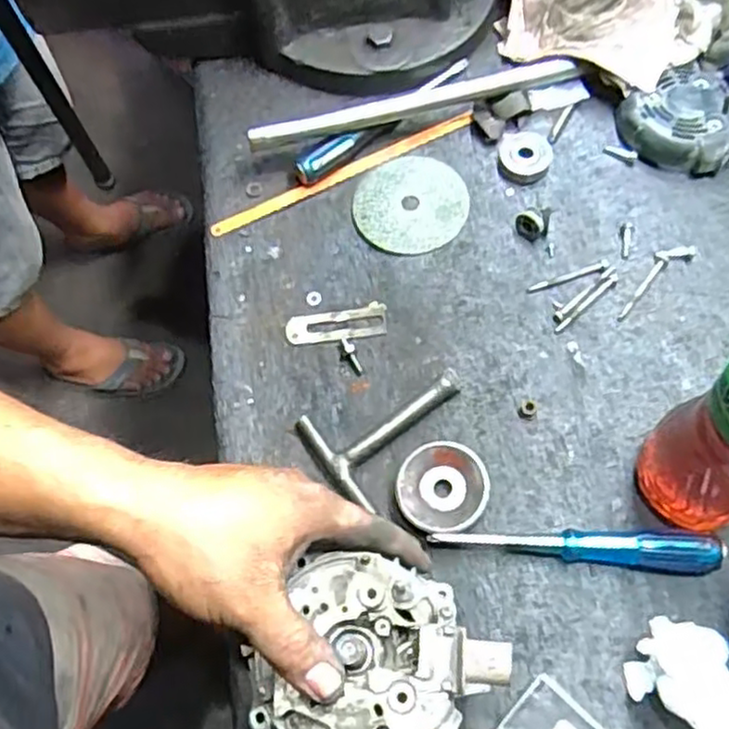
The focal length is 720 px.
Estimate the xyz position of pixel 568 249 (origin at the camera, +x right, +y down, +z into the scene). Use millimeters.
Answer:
(175, -99, 616)

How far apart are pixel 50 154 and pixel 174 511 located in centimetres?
106.1

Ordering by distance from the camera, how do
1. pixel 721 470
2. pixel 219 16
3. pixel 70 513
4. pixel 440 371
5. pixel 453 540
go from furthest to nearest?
pixel 219 16
pixel 440 371
pixel 453 540
pixel 721 470
pixel 70 513

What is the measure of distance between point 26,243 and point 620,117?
817 millimetres

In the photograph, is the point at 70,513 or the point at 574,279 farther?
the point at 574,279

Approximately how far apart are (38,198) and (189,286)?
1.171 ft

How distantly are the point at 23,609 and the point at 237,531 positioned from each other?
33.3 cm

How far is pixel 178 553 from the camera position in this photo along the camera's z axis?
1.143 feet

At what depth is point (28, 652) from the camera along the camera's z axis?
0.571 meters

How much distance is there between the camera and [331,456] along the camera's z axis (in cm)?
55.5

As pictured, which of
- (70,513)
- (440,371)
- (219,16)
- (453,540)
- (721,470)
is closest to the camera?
(70,513)

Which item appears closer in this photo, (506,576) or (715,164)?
(506,576)

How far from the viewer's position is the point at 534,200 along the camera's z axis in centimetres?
63.6

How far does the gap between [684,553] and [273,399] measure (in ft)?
1.064

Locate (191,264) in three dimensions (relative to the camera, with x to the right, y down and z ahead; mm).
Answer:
(-377, -218, 1567)

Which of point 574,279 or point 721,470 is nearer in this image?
point 721,470

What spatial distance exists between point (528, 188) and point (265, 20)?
0.280 metres

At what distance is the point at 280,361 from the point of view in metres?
0.603

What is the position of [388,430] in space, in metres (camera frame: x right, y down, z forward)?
(0.018, 0.051, 0.553)

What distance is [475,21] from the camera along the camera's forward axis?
0.671 m

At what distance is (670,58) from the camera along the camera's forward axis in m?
0.652

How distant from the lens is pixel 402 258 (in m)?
0.625

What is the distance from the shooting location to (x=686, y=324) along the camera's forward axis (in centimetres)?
58.7
